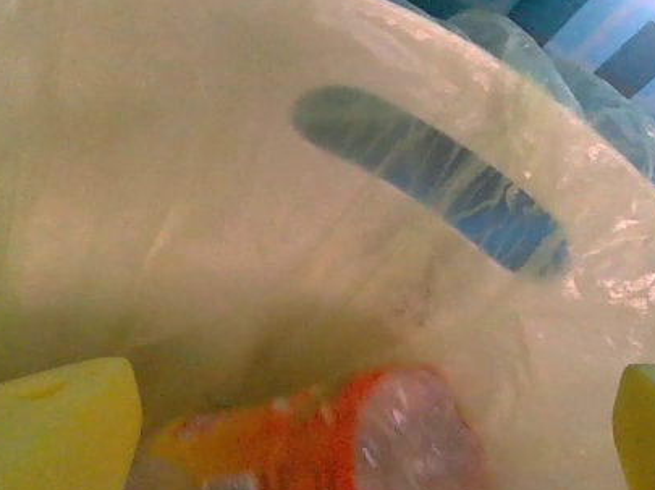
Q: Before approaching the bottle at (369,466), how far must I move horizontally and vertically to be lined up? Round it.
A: Move 0 cm left and 8 cm down.
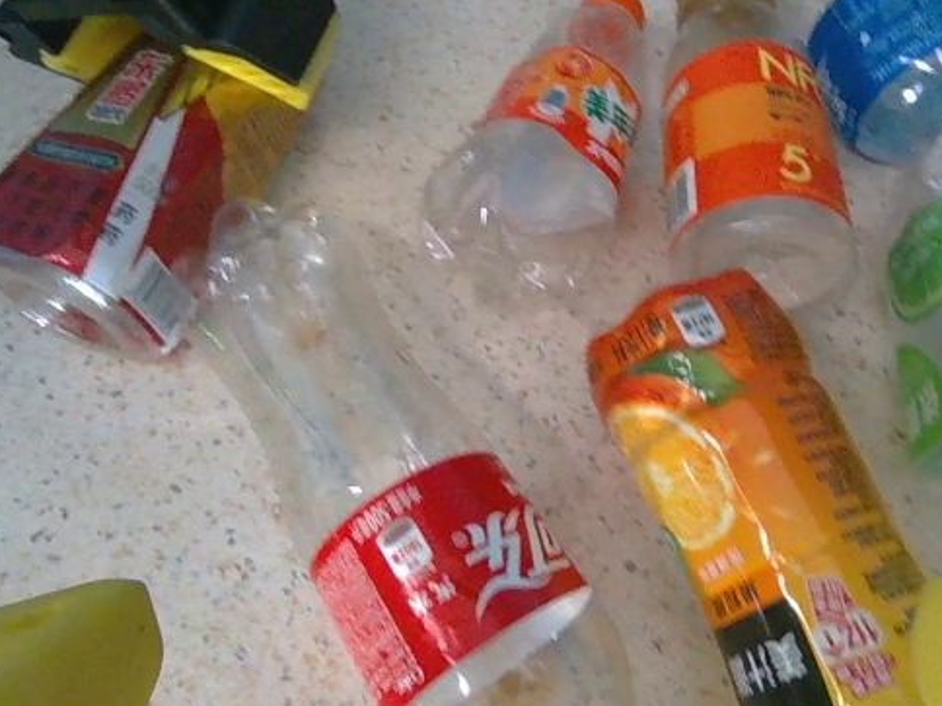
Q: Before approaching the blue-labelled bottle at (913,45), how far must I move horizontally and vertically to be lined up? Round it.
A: Move 13 cm right and 5 cm up.
